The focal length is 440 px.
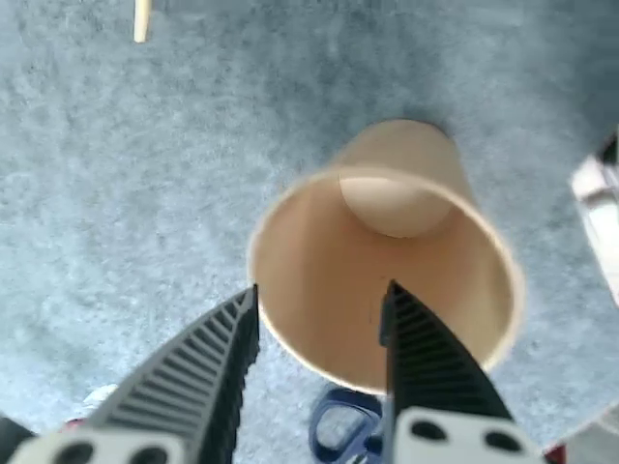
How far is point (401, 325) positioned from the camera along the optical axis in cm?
10.8

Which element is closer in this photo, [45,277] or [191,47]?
[191,47]

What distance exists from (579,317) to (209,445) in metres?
0.18

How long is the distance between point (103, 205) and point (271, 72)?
0.14m

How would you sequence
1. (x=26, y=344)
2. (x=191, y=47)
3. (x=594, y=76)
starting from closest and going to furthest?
(x=594, y=76), (x=191, y=47), (x=26, y=344)

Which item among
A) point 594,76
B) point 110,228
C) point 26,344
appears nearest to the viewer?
point 594,76

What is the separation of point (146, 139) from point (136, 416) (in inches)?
6.70

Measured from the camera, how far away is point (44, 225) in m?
0.28

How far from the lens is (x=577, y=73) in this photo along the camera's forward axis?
0.505 ft

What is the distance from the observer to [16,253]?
0.994 feet

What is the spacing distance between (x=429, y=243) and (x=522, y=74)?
74 mm

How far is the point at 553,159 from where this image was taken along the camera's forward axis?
0.556 feet

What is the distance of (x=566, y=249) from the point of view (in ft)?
0.60

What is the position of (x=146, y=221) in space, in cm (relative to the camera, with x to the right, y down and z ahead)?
(-9.2, -0.6, 25.0)

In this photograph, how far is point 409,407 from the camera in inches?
3.29

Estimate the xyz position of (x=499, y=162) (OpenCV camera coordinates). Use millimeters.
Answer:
(77, -28, 176)

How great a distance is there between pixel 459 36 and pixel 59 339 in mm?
341

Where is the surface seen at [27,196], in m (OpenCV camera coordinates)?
(-0.174, -0.022, 0.271)

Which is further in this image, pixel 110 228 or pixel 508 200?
pixel 110 228

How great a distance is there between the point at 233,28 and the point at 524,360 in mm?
205

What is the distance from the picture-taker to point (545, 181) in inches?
6.86

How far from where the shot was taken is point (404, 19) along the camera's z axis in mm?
163
